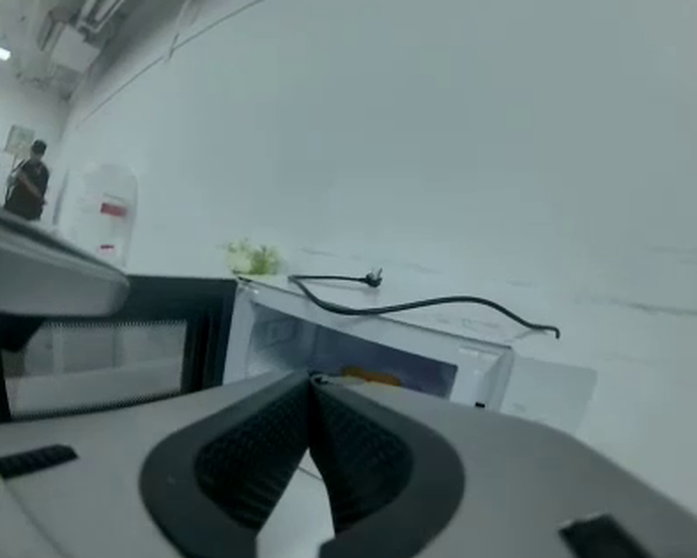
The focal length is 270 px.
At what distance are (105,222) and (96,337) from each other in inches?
52.80

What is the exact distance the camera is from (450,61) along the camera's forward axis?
21.52 inches

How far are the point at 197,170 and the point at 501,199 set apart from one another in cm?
104.8

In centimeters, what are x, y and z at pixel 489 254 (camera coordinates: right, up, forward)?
(29.9, 4.6, 54.2)

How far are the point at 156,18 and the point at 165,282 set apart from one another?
284.8 centimetres

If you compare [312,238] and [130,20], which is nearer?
[312,238]

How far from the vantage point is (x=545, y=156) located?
486mm

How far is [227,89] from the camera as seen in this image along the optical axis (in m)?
0.852

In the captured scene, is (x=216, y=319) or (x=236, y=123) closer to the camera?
(x=216, y=319)

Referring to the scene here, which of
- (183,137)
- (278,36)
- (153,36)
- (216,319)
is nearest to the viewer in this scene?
(216,319)

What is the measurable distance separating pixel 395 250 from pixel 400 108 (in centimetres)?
36.9

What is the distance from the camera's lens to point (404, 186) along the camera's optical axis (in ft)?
1.996

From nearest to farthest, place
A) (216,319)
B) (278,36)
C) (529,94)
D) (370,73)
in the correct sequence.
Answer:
(216,319)
(529,94)
(370,73)
(278,36)

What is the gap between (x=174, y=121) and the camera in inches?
39.45

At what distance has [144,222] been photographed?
3.514ft

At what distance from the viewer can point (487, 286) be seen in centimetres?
54.4

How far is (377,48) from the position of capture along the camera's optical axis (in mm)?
616

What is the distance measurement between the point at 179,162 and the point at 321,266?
872mm

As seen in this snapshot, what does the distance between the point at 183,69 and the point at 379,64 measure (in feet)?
3.905

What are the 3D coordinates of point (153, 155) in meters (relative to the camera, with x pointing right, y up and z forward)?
(-1.018, 0.631, 1.067)

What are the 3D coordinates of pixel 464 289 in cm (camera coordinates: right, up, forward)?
(24.7, -2.6, 56.2)

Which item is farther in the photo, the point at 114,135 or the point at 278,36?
the point at 114,135

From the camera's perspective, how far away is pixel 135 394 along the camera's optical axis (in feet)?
0.854
